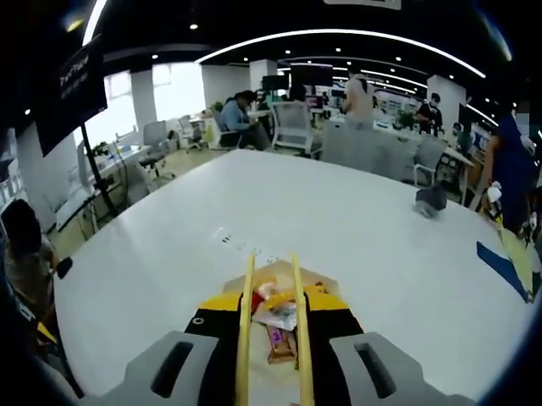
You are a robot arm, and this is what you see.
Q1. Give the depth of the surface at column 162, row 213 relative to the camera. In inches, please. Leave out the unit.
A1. 20.1

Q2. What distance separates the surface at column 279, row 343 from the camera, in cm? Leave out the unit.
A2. 20.0

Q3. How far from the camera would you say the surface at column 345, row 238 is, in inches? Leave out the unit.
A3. 15.8

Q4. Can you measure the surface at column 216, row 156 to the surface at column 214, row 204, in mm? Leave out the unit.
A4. 3118

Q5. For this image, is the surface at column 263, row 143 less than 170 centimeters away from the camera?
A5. No.

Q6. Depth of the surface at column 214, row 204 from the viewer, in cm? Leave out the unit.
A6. 54.1

